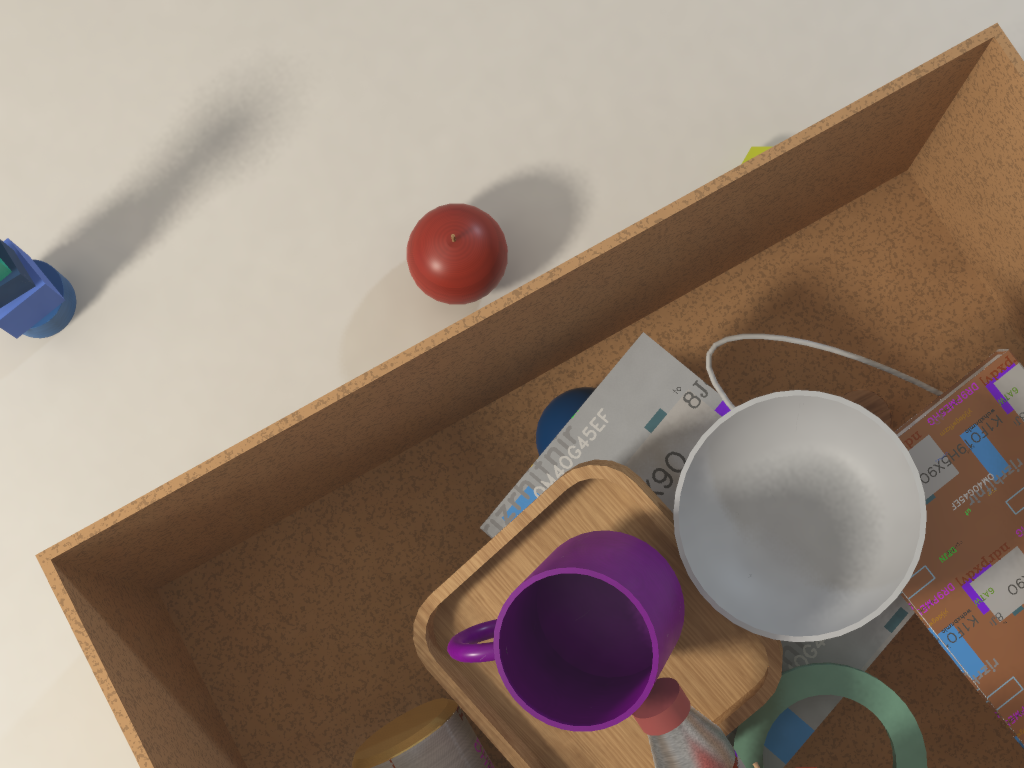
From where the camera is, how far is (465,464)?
3.386ft

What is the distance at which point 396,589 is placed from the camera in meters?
1.02

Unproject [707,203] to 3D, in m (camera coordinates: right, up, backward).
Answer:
(0.109, 0.101, -0.855)

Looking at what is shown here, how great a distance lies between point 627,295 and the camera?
3.150 feet

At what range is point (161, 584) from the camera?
3.327 feet

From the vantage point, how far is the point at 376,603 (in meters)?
1.01

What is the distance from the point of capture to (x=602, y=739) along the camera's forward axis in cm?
91.4

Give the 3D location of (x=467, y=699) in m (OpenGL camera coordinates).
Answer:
(-0.026, -0.187, -0.908)

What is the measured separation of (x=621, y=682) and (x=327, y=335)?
34.2cm

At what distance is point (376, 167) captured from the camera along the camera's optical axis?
1.08m

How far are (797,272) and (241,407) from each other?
39.2cm

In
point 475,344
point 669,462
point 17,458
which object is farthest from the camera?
point 17,458

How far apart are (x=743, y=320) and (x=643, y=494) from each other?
218mm

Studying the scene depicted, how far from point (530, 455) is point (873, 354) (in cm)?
24.2

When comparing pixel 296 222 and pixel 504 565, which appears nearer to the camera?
pixel 504 565

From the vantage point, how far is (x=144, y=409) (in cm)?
105.0

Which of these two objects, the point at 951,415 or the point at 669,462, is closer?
the point at 951,415
